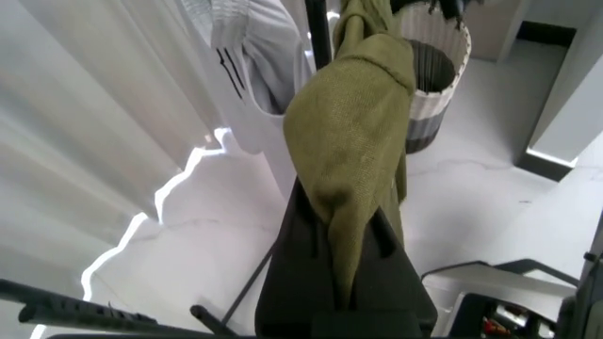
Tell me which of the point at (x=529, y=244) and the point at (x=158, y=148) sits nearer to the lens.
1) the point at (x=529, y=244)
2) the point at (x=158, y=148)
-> 1
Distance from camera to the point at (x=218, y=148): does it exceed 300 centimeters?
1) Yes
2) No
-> 2
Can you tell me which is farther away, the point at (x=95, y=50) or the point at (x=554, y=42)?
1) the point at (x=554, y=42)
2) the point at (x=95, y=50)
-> 1
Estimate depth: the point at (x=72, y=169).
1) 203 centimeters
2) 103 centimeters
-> 2
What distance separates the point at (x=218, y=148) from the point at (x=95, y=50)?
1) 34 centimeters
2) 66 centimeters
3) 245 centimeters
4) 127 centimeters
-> 2
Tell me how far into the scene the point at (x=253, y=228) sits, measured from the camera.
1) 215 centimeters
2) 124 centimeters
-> 2
